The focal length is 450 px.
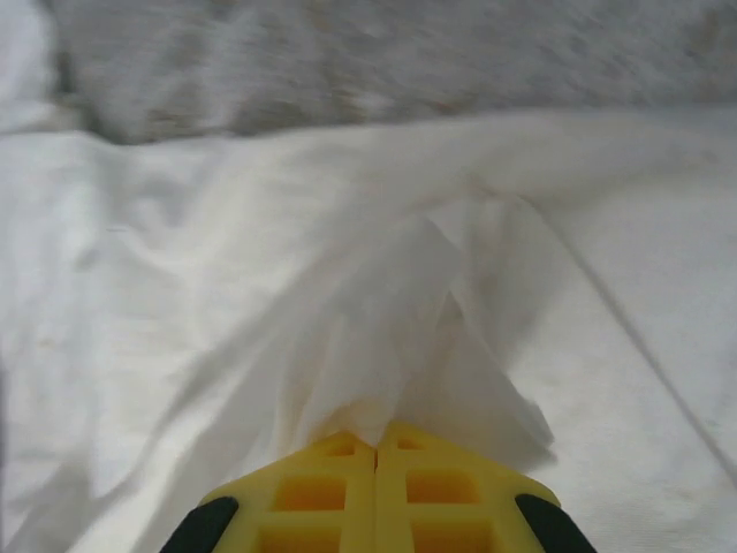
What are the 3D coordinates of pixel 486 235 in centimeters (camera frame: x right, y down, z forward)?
(3.7, -1.3, 14.3)

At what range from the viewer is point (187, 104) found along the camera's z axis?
200mm

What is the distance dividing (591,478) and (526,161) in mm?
102

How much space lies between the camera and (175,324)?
221 millimetres

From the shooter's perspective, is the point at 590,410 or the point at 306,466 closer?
the point at 306,466

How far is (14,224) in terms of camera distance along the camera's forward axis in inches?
9.95

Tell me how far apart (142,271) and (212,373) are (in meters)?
0.062

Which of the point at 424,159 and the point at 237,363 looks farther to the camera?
the point at 237,363

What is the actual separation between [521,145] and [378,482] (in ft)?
0.345

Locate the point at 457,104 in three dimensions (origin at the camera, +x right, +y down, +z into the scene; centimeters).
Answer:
(2.8, -5.5, 14.3)

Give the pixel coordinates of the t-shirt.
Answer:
(392, 323)

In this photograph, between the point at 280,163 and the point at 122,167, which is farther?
the point at 122,167

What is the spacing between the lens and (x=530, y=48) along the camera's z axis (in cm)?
13.0

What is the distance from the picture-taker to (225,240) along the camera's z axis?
194 mm

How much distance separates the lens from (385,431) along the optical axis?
86mm

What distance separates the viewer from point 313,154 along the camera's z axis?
165 mm

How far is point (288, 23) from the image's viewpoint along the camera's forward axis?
16.7 centimetres

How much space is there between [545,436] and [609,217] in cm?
6.7
